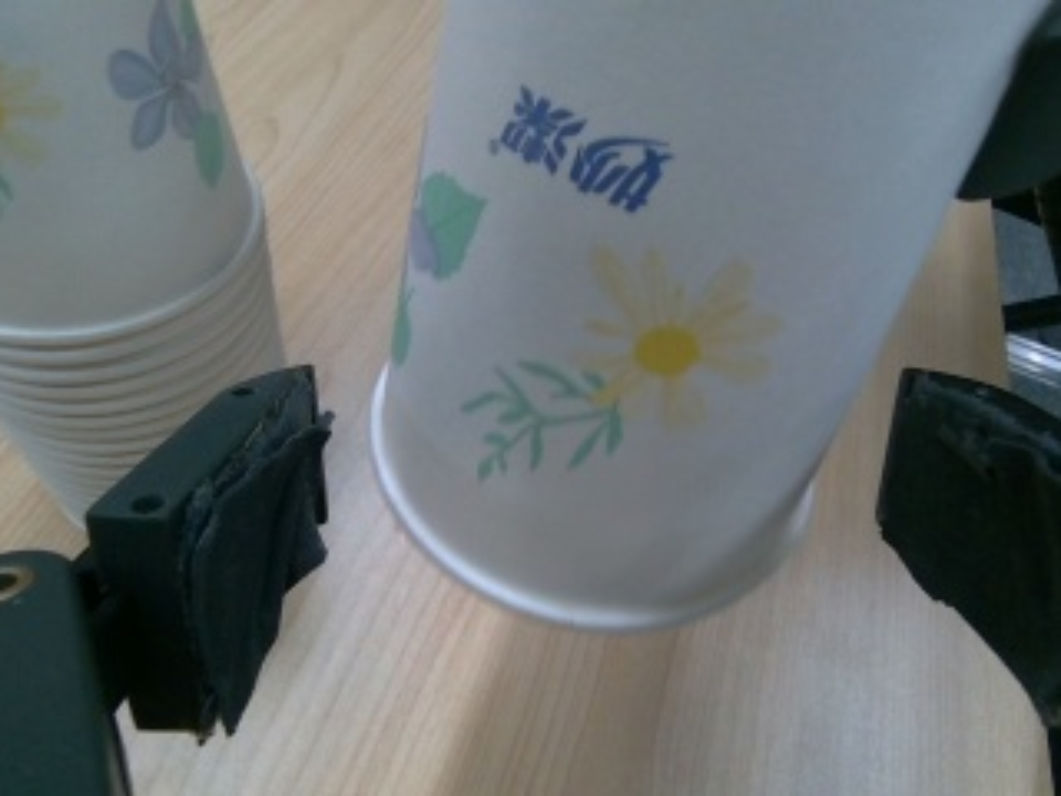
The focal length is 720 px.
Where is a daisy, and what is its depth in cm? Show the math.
Pixel: (678, 339)
Endpoints: (593, 333), (762, 345)
Apparent span = sqrt((762 - 593)^2 + (345 - 333)^2) = 169 px
Real span: about 1.6 cm
Distance = focal length * real span / apparent span = 720 * 1.6 / 169 = 6.8 cm
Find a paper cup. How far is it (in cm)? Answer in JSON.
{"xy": [561, 349], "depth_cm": 7.0}
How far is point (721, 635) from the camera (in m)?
0.22
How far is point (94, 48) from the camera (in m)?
0.11
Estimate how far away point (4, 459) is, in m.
0.22
